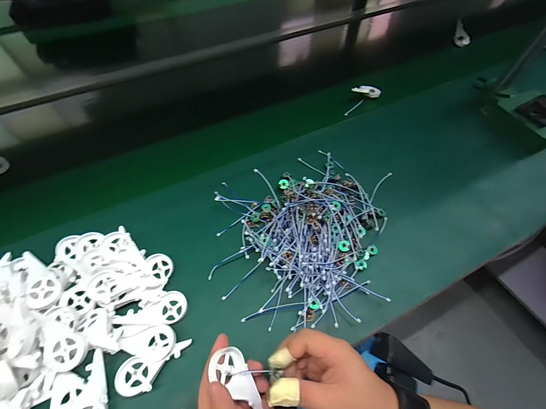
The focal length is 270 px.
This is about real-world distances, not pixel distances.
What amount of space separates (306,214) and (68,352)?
37.0 cm

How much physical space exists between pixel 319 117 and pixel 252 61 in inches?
53.65

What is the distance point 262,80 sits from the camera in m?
1.971

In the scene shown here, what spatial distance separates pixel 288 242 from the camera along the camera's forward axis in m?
0.421

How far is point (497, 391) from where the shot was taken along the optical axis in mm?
1119

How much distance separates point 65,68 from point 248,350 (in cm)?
133.9

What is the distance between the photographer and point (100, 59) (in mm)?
1183

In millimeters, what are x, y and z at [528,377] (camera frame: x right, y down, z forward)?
(1026, 696, 1072)

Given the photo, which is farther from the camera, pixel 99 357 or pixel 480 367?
pixel 480 367

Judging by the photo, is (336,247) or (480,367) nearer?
(336,247)

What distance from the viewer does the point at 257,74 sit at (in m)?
1.913

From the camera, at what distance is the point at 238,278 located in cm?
41.9

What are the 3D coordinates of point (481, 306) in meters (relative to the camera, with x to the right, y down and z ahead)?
(0.878, 0.430, 1.124)

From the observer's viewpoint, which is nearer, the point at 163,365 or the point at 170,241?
the point at 163,365

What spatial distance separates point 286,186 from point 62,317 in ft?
1.271

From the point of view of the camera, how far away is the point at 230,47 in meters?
0.916

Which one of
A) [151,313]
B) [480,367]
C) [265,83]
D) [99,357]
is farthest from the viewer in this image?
[265,83]

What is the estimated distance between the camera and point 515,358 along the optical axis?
3.535 feet

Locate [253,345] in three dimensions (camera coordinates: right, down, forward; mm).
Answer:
(-28, 198, 376)

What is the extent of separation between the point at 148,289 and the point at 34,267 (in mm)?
170

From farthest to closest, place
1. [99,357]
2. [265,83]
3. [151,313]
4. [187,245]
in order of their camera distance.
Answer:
1. [265,83]
2. [187,245]
3. [151,313]
4. [99,357]

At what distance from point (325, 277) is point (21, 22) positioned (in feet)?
3.866

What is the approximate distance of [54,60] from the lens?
1.065m
